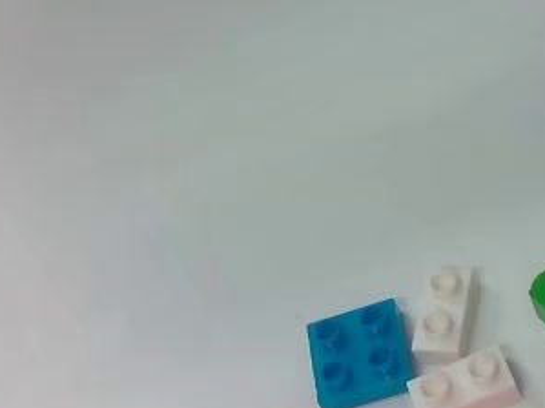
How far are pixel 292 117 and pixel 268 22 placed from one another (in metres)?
0.06

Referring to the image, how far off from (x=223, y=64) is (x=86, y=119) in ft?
0.21

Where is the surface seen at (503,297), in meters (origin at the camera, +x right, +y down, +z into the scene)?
(0.076, 0.031, 0.358)

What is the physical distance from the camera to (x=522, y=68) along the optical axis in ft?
1.36

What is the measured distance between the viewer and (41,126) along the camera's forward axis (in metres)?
0.50

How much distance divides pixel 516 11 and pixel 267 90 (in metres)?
0.11

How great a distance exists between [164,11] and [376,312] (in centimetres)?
21.9

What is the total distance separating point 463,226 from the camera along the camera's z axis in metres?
0.38

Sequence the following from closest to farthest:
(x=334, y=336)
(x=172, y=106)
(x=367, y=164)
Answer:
(x=334, y=336)
(x=367, y=164)
(x=172, y=106)

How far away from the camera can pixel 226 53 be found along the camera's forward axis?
486 mm

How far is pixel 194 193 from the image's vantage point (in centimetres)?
44.2

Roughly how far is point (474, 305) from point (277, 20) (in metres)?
0.18

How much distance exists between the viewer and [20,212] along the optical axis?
0.47 meters

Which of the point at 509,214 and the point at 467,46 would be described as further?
the point at 467,46

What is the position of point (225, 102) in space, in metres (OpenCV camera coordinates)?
(-0.020, -0.043, 0.467)

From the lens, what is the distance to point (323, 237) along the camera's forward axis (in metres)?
0.40

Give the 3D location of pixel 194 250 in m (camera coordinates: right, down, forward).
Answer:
(-0.030, 0.018, 0.424)

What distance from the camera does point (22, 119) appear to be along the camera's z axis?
1.679 ft

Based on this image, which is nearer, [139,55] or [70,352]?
[70,352]

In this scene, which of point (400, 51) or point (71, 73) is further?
point (71, 73)

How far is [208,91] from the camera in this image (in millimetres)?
475

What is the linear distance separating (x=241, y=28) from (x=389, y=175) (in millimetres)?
122

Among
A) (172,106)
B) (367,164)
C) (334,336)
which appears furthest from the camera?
(172,106)
